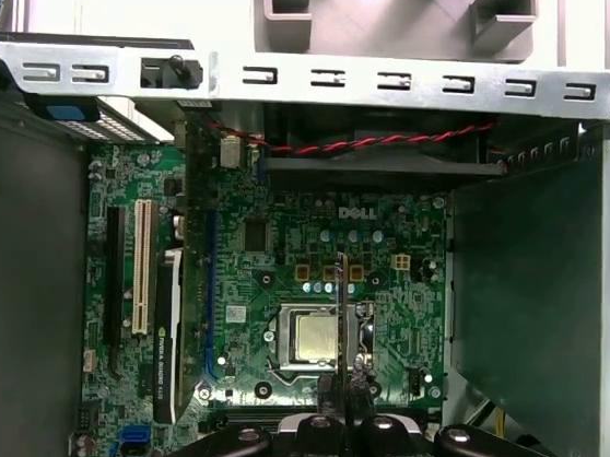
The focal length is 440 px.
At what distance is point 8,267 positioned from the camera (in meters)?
0.213

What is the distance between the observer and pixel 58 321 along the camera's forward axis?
0.856ft

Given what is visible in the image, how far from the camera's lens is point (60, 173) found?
26.2 centimetres

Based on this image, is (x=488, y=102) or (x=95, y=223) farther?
(x=95, y=223)

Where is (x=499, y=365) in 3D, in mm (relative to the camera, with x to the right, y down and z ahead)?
(109, 77, 240)

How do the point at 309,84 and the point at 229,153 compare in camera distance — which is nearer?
the point at 309,84

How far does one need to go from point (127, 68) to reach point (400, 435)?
0.133m

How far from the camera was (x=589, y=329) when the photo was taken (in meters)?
0.166

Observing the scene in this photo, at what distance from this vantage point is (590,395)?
0.165m

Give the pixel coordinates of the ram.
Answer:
(341, 293)

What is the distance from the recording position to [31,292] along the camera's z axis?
0.232 meters

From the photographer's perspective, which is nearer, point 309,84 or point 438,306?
point 309,84

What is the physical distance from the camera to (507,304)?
0.232 m

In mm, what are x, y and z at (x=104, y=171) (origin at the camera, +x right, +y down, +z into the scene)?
(-135, -39, 292)

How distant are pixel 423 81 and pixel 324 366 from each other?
209 millimetres

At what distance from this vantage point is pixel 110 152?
0.960 feet

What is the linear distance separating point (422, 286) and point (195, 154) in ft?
0.576

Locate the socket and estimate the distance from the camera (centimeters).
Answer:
[315,337], 29.1 centimeters

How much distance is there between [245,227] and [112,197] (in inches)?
3.60
